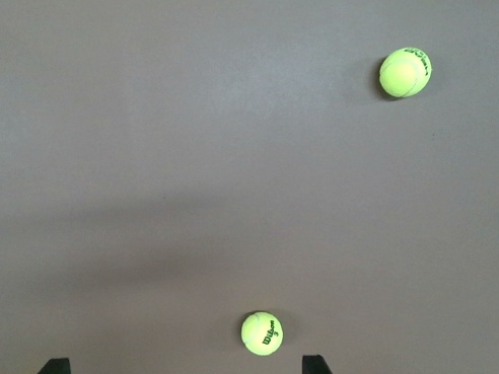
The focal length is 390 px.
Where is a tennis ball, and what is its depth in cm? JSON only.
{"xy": [406, 70], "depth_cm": 53.4}
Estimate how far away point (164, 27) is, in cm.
58.1
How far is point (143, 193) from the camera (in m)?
0.638
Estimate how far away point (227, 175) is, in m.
0.628
